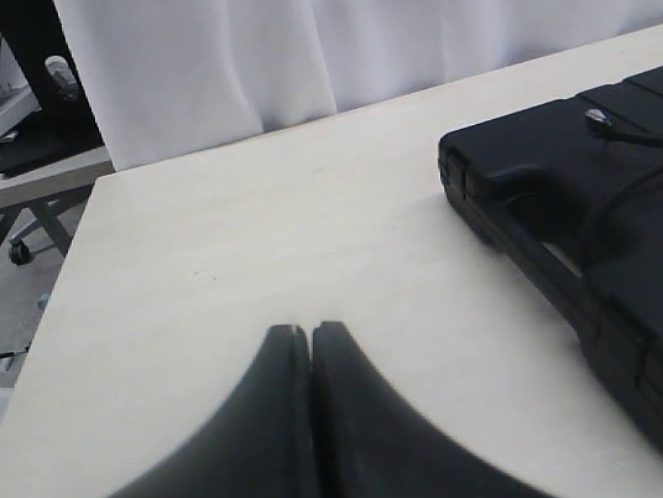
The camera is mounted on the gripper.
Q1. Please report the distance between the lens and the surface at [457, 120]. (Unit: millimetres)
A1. Somewhere near 605 mm.

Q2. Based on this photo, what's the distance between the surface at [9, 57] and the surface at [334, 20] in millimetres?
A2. The distance is about 480 mm.

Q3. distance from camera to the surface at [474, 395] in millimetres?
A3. Around 335 mm.

